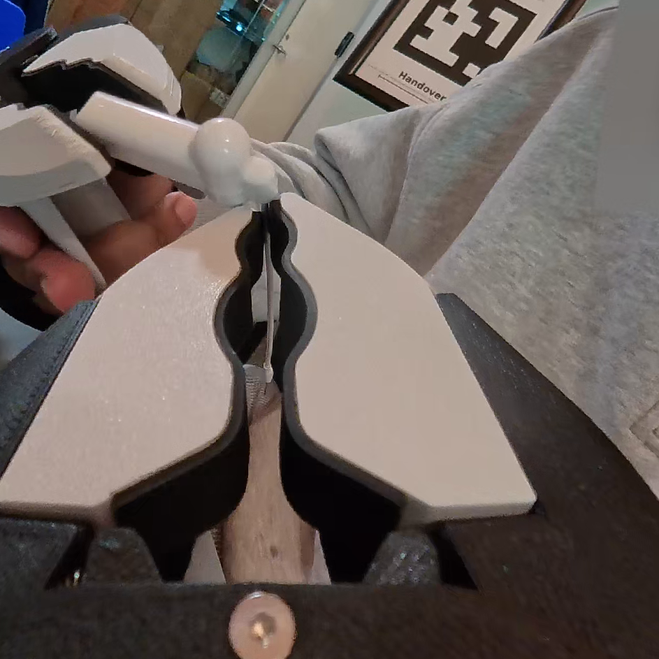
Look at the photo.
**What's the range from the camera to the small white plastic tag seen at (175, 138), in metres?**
0.110

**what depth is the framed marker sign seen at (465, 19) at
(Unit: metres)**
0.819

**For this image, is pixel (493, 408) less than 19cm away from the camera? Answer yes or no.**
Yes.

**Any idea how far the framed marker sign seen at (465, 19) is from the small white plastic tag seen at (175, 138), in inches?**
34.1

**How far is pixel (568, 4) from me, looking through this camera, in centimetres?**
79.8

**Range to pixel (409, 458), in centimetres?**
7.4

